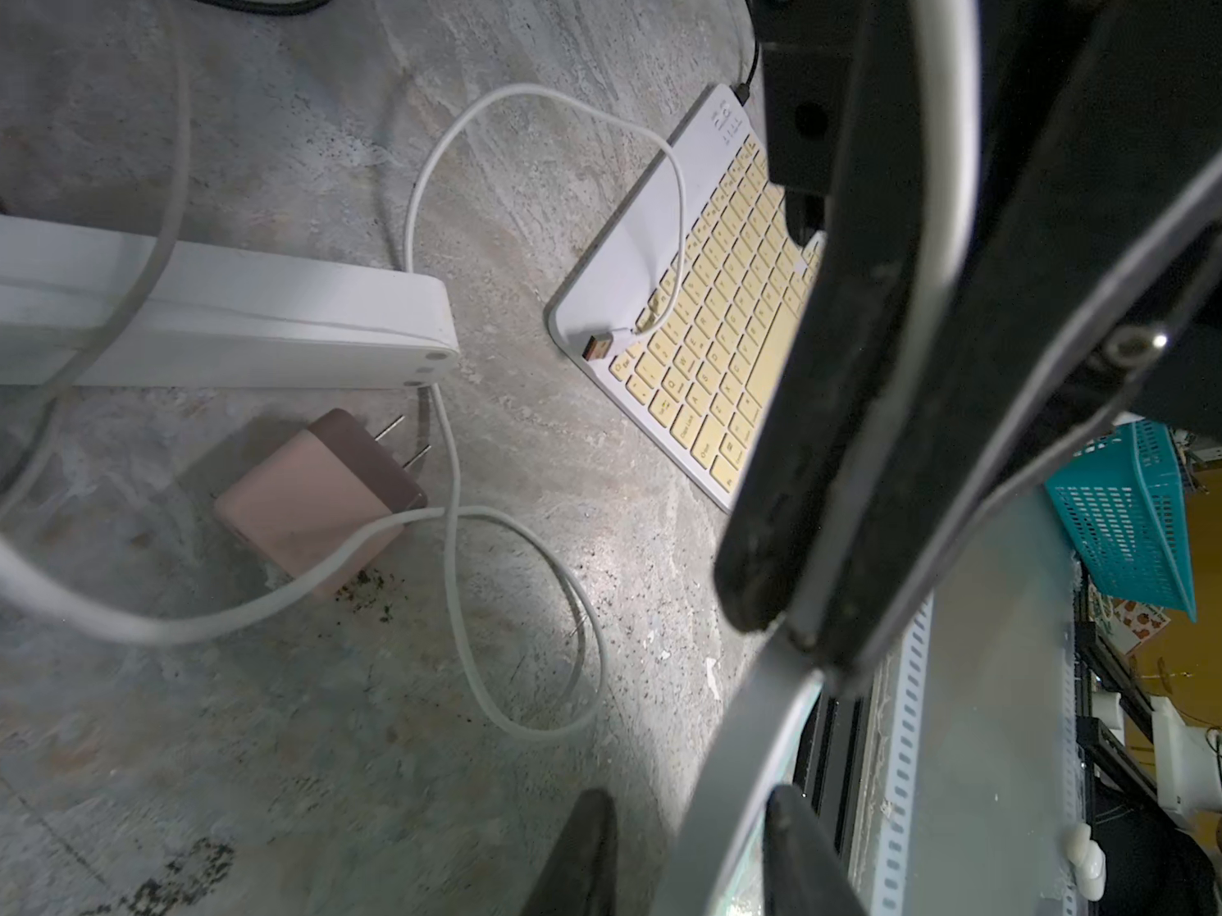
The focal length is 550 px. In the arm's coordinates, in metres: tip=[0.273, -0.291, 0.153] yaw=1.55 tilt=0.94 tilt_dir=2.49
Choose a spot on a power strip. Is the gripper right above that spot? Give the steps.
Power strip: at (166, 321)
Spot straight below the gripper: (436, 719)
Error right in the image ~ -0.088 m
Error up in the image ~ 0.100 m
Image right, in the arm's axes = (cos(yaw), sin(yaw)) = (cos(1.55), sin(1.55)) = (0.021, 1.000)
Image up, in the arm's axes = (-sin(yaw), cos(yaw)) = (-1.000, 0.021)
Move = error right * image right + error up * image up = -0.088 * (0.021, 1.000) + 0.100 * (-1.000, 0.021) = (-0.102, -0.086) m
New position = tip + move = (0.273, -0.291) + (-0.102, -0.086) = (0.171, -0.377) m
Distance to move = sqrt((-0.102)**2 + (-0.086)**2) = 0.133 m
Lined up (within 0.02 m)? 0.133 >= 0.02, so no
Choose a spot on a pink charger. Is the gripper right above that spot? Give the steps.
Pink charger: at (318, 500)
Spot straight below the gripper: (436, 719)
Error right in the image ~ -0.049 m
Error up in the image ~ 0.067 m
Image right, in the arm's axes = (cos(yaw), sin(yaw)) = (cos(1.55), sin(1.55)) = (0.021, 1.000)
Image up, in the arm's axes = (-sin(yaw), cos(yaw)) = (-1.000, 0.021)
Move = error right * image right + error up * image up = -0.049 * (0.021, 1.000) + 0.067 * (-1.000, 0.021) = (-0.068, -0.048) m
New position = tip + move = (0.273, -0.291) + (-0.068, -0.048) = (0.205, -0.339) m
Distance to move = sqrt((-0.068)**2 + (-0.048)**2) = 0.083 m
Lined up (within 0.02 m)? 0.083 >= 0.02, so no
